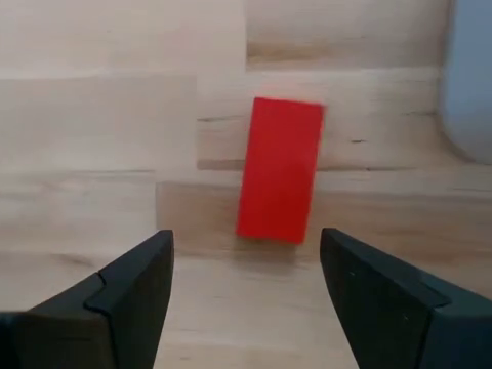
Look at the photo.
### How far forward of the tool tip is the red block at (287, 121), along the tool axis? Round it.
Roughly 5 centimeters

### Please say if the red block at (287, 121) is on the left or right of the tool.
Right

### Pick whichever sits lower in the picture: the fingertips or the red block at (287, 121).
The fingertips

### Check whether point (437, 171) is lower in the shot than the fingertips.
No

